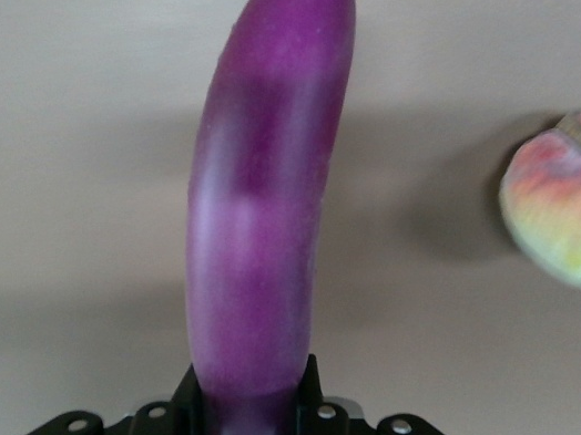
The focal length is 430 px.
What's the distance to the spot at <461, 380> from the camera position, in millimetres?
Roughly 262 millimetres from the viewpoint.

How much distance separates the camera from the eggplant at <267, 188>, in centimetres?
The camera is 10.4 centimetres from the eggplant at <267, 188>.

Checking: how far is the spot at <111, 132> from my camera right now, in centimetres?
Depth: 20.4 centimetres.

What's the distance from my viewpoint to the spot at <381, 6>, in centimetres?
It's about 19.2 centimetres away.

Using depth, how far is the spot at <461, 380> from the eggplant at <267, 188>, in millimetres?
It comes to 219 millimetres.

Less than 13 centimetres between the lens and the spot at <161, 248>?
No

